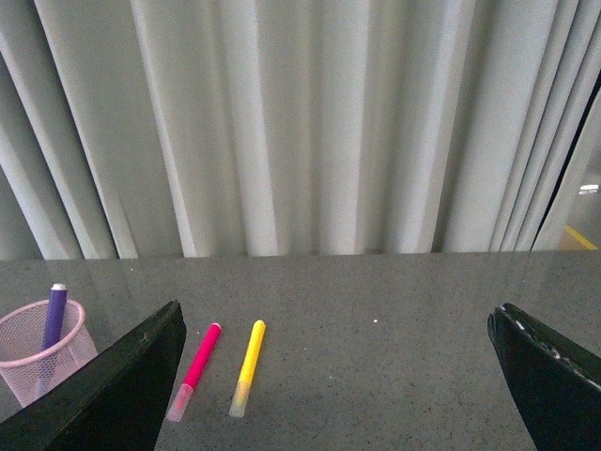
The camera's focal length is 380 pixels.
Query: Looking at this photo, would you say the pink pen near x=195, y=366 is nearer to the camera than the spot at x=461, y=223?
Result: yes
Query: Compare the depth of the spot at x=481, y=23 and the spot at x=562, y=196; which is closer to the camera?
Result: the spot at x=481, y=23
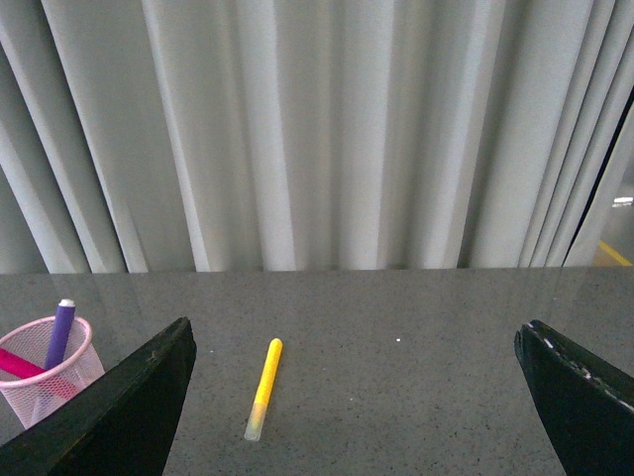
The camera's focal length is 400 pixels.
Query: Looking at this photo, would you say the spot at x=296, y=63 is nearer to the camera than the purple pen near x=59, y=334?
Result: no
Query: Compare the depth of the spot at x=164, y=276 and the pink pen near x=18, y=364; which is closer to the camera?
Result: the pink pen near x=18, y=364
